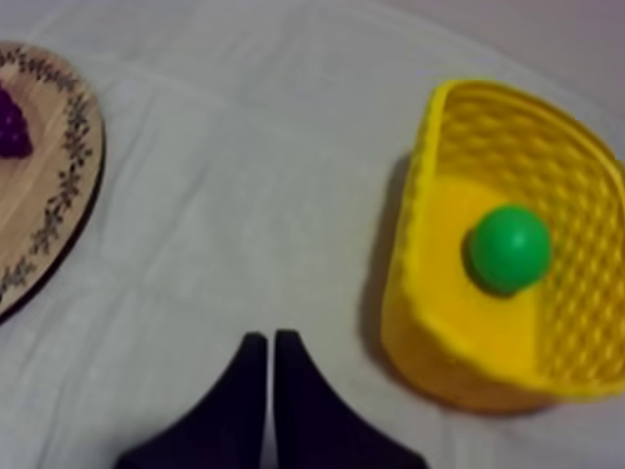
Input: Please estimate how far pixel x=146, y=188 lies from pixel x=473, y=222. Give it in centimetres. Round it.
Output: Roughly 25 centimetres.
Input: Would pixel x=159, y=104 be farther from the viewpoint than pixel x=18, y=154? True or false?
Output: True.
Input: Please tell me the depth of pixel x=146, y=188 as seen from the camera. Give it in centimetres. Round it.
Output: Looks like 33 centimetres.
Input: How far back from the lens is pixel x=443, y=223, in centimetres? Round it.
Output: Depth: 37 centimetres.
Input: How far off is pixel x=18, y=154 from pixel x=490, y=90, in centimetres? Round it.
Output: About 35 centimetres, straight-line.
